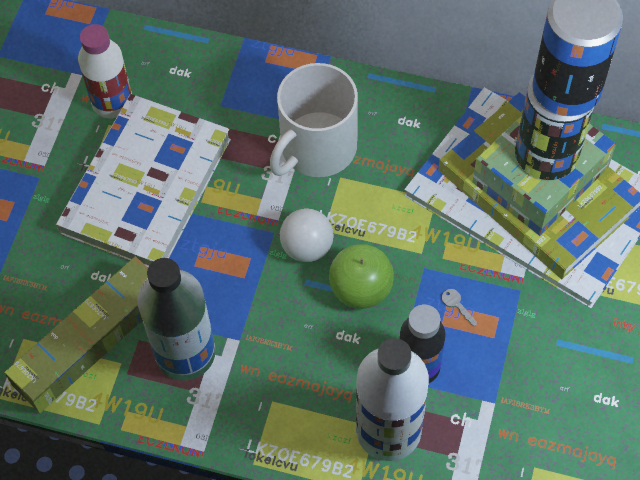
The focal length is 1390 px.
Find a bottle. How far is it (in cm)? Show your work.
Pixel: (391, 400)
Edges: (356, 397), (425, 401)
Size in the image = √((425 − 356)² + (401 − 397)²) = 69 px
True size ≈ 6.3 cm
Depth = focal length × true size / size in the image = 1390 × 6.3 / 69 = 126.9 cm
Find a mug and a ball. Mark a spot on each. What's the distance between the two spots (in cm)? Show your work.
Mug: pixel (317, 108), depth ≈ 156.1 cm
Ball: pixel (306, 235), depth ≈ 144.2 cm
Difference in the image plane ≈ 14.3 cm
Depth difference = 156.1 − 144.2 = 11.9 cm
Straight-line distance = √(difference in the image plane² + depth difference²) = √(14.3² + 11.9²) = 18.6 cm
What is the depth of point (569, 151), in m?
1.373
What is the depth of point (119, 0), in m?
2.126
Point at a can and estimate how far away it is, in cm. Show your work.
Pixel: (576, 54)
Edges: (540, 47), (610, 62)
Size in the image = √((610 − 540)² + (62 − 47)²) = 72 px
True size ≈ 6.3 cm
Depth = focal length × true size / size in the image = 1390 × 6.3 / 72 = 121.6 cm
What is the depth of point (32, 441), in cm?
226.1
